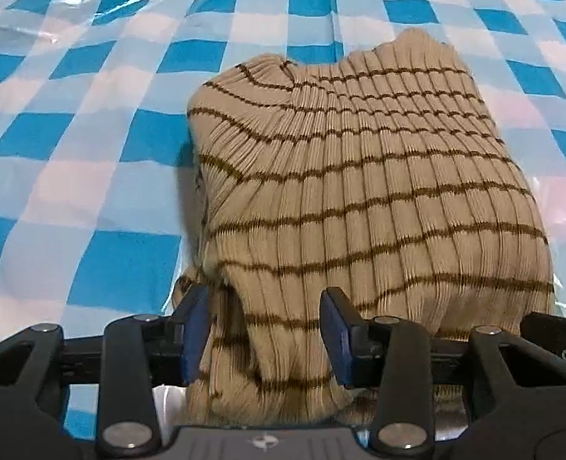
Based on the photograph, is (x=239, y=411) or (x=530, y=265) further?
(x=530, y=265)

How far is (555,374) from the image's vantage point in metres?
0.08

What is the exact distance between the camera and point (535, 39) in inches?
17.57

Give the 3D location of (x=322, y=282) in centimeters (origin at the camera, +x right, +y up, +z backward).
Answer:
(1.8, -2.4, -21.2)

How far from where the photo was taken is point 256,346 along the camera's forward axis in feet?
0.63

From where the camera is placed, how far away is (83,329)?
0.741 ft

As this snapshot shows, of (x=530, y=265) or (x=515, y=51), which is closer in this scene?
(x=530, y=265)

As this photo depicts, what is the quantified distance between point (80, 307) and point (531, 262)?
23.6cm

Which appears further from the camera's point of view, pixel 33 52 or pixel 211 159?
pixel 33 52

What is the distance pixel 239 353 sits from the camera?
0.20 metres

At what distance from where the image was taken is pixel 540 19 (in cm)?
47.5

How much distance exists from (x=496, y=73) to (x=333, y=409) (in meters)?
0.35

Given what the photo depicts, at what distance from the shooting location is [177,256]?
26.1 centimetres

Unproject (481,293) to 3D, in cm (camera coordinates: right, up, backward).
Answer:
(9.3, -3.1, -20.6)

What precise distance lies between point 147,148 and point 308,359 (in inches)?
7.70

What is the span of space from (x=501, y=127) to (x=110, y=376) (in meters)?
0.35

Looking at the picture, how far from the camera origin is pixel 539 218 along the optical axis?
227mm

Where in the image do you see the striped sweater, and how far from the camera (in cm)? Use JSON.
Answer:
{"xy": [359, 184], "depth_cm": 23.9}
